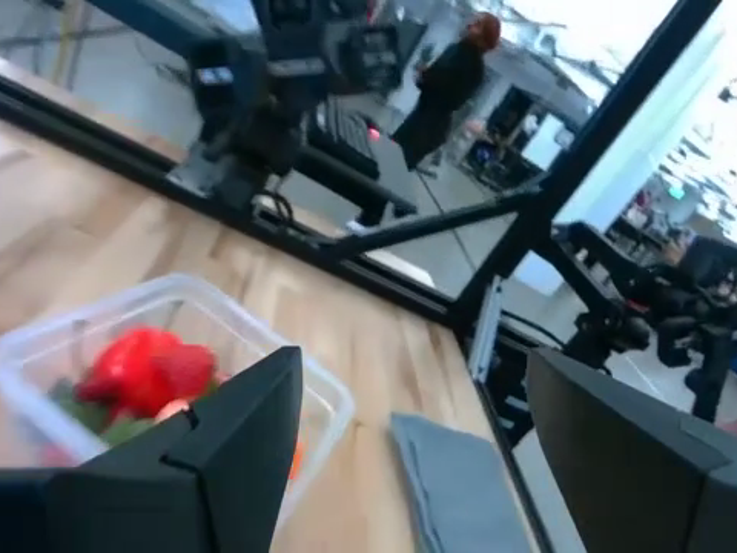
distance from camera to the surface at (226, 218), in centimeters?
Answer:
Approximately 63.4 centimeters.
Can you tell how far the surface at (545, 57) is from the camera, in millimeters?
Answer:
Approximately 3739 millimeters.
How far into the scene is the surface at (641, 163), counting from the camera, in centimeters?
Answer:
Approximately 327.0 centimeters.
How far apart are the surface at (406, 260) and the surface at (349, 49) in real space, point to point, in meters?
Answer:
Approximately 0.444 meters.
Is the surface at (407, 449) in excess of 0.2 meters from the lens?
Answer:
Yes.
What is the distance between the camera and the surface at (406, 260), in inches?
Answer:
Approximately 33.1 inches.
